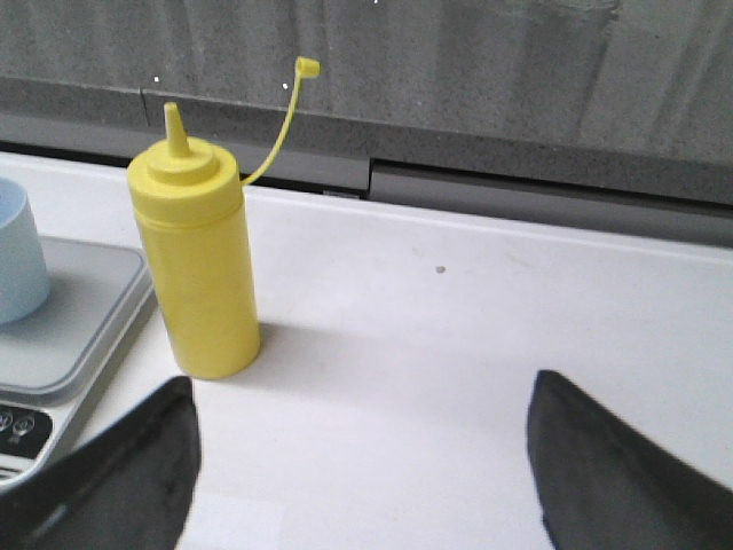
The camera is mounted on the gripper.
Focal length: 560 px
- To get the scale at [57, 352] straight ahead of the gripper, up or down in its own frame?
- The gripper should go down.
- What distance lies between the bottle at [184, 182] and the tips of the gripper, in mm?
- roughly 224 mm
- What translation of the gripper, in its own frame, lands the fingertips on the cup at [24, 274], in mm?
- It's 227 mm to the left, 68 mm down and 248 mm forward in the gripper's frame.
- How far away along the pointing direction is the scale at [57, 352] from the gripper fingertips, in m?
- 0.232 m forward.
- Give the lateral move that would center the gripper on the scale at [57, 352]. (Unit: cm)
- Approximately 20.7 cm to the left.
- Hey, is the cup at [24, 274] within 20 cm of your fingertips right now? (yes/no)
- no
